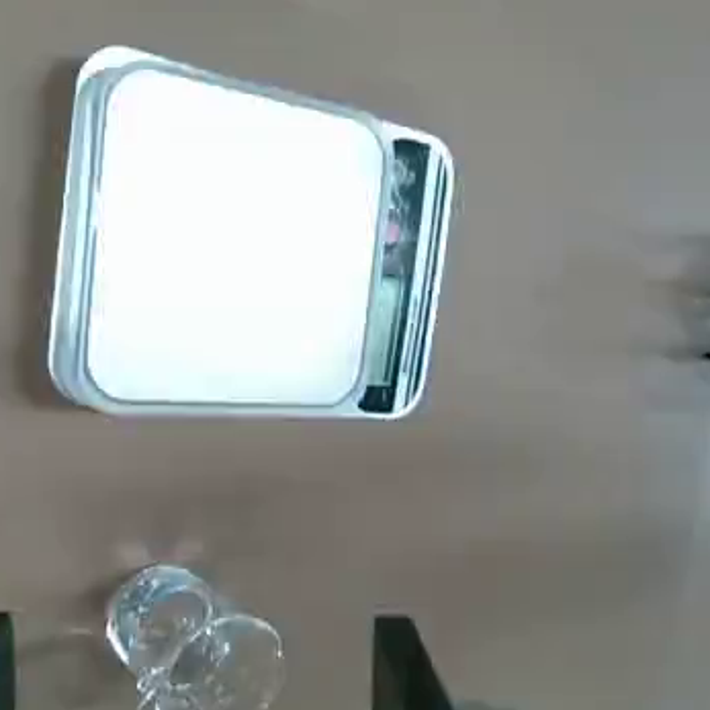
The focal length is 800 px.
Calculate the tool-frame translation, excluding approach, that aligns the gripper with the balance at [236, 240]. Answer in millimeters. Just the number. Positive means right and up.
4, 88
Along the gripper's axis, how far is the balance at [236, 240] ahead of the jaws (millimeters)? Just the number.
199
